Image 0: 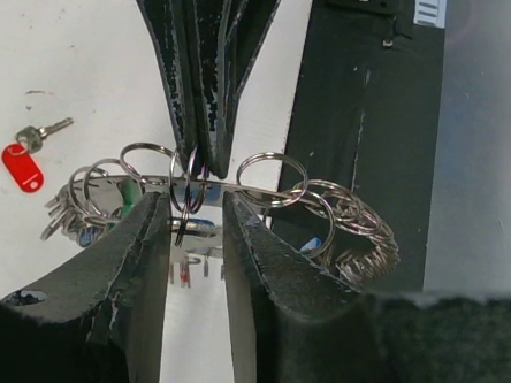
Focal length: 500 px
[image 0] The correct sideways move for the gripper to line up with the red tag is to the left.
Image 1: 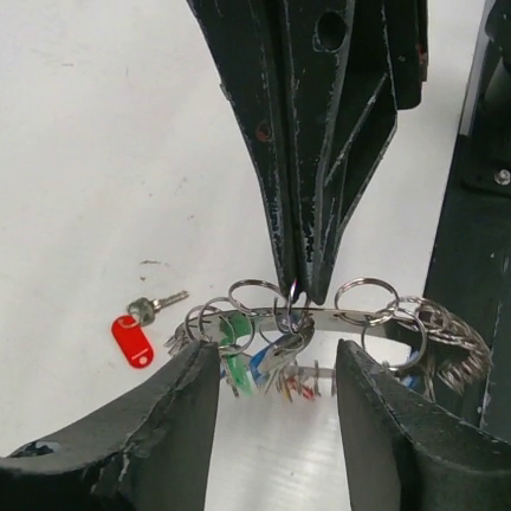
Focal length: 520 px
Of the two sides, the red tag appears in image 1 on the left.
